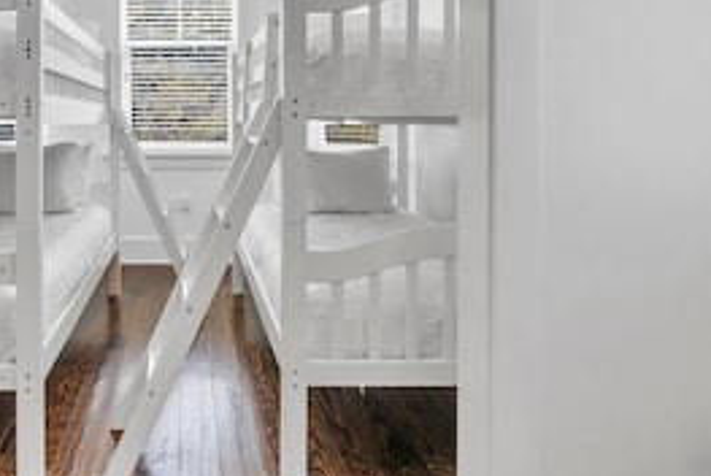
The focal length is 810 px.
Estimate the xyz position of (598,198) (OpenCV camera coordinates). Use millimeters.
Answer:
(458, -88, 1692)

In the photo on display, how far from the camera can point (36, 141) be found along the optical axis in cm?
201

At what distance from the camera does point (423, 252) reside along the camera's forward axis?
2189 mm

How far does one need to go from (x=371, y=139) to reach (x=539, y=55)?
334 cm

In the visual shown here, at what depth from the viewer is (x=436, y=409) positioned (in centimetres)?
290

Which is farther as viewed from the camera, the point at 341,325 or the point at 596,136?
the point at 341,325

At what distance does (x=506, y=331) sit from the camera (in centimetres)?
168

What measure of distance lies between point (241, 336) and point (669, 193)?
222cm

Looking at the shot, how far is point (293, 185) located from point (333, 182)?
1.84m

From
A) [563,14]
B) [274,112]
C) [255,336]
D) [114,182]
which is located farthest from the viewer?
[114,182]

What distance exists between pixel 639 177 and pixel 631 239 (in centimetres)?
12

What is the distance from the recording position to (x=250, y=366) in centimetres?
318

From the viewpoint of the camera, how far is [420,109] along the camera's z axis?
6.97 feet

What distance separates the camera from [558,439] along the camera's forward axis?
1742 millimetres

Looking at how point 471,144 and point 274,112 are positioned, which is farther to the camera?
point 274,112

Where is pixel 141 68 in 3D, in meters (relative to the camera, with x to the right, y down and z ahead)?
(-1.40, -1.10, 5.06)

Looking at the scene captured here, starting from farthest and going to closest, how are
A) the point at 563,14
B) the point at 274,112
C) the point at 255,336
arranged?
the point at 255,336 > the point at 274,112 > the point at 563,14

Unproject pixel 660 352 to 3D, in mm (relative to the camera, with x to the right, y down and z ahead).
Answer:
(574, 207, 1762)

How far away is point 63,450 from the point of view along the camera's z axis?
2.34 m

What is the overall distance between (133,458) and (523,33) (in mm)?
1435

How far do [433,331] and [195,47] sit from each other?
344cm

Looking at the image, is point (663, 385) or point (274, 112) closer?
point (663, 385)

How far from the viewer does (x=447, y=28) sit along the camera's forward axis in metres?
2.12
